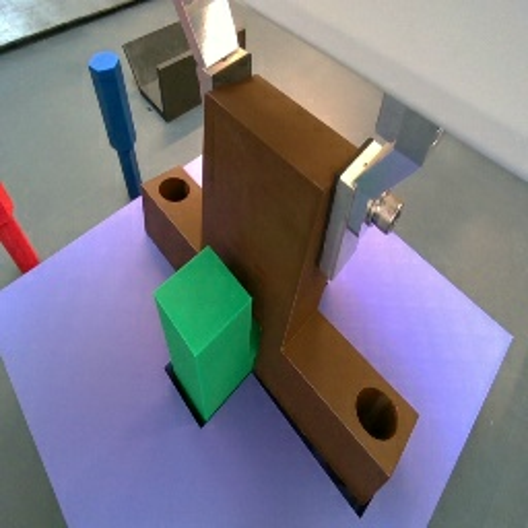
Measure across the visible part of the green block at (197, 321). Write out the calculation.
Actual size ~ 5.9 cm
Endpoints: (165, 282), (243, 378)
Size in pixels = sqrt((243 - 165)**2 + (378 - 282)**2) = 124 px
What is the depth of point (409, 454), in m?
0.165
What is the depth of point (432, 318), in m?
0.203
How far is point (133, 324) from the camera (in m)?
0.189
